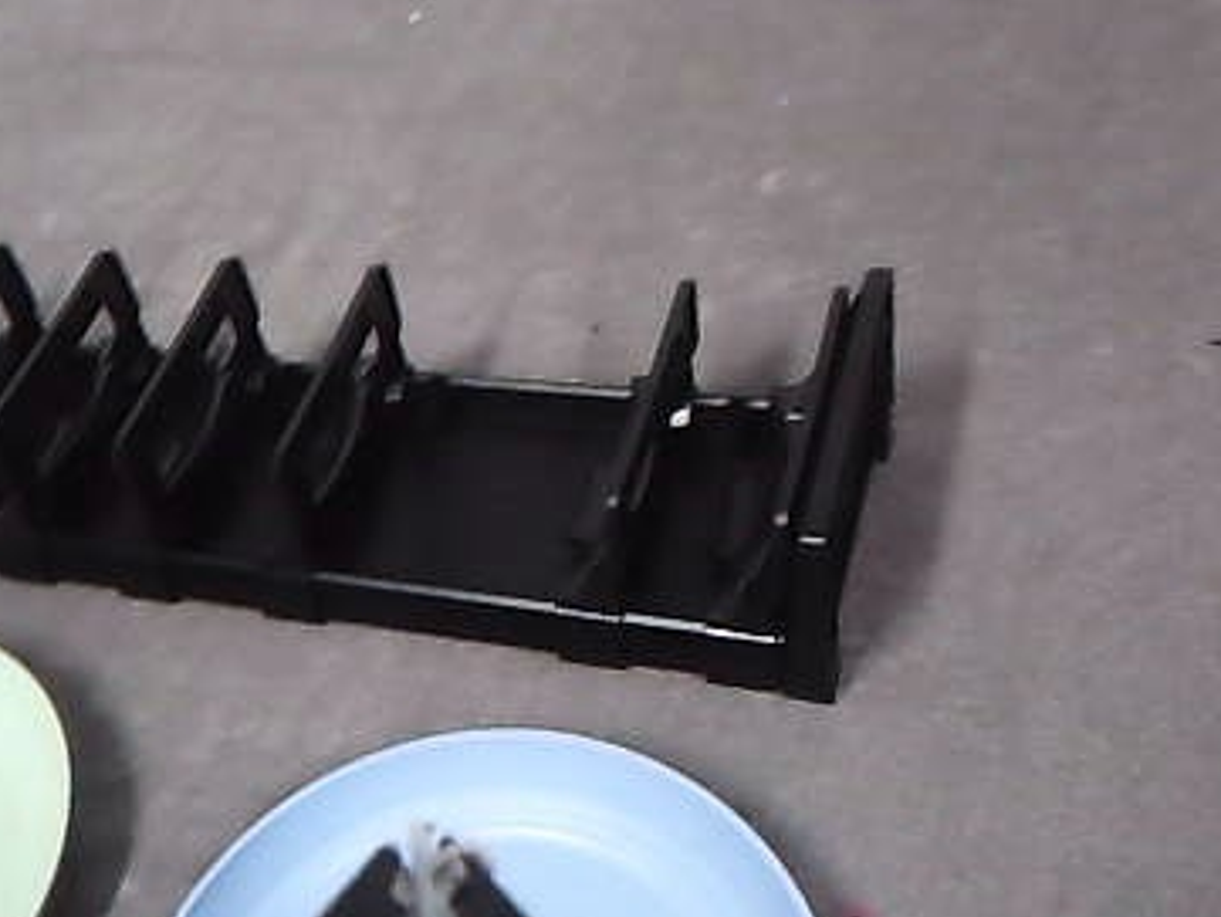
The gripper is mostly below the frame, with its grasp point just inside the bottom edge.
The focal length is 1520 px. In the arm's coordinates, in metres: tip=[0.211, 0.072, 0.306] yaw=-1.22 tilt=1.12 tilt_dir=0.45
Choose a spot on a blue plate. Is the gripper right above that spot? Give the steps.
Blue plate: at (647, 915)
Where the gripper would land: below the image
Gap right in the image ≈ 0.009 m
Gap up in the image ≈ 0.163 m
Image right, in the arm's axes = (cos(yaw), sin(yaw)) = (cos(-1.22), sin(-1.22)) = (0.344, -0.939)
Image up, in the arm's axes = (-sin(yaw), cos(yaw)) = (0.939, 0.344)
Move = gap right × image right + gap up × image up = 0.009 × (0.344, -0.939) + 0.163 × (0.939, 0.344) = (0.156, 0.048) m
Target = tip + move = (0.211, 0.072) + (0.156, 0.048) = (0.367, 0.120) m
Distance to move = √(0.156² + 0.048²) = 0.163 m
Lined up (within 0.02 m)? 0.163 ≥ 0.02, so no
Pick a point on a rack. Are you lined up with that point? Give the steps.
Rack: at (346, 458)
Where the gripper would land: below the image
Gap right in the image ≈ -0.082 m
Gap up in the image ≈ 0.345 m
Image right, in the arm's axes = (cos(yaw), sin(yaw)) = (cos(-1.22), sin(-1.22)) = (0.344, -0.939)
Image up, in the arm's axes = (-sin(yaw), cos(yaw)) = (0.939, 0.344)
Move = gap right × image right + gap up × image up = -0.082 × (0.344, -0.939) + 0.345 × (0.939, 0.344) = (0.296, 0.196) m
Target = tip + move = (0.211, 0.072) + (0.296, 0.196) = (0.507, 0.268) m
Distance to move = √(0.296² + 0.196²) = 0.355 m
Lined up (within 0.02 m)? 0.355 ≥ 0.02, so no
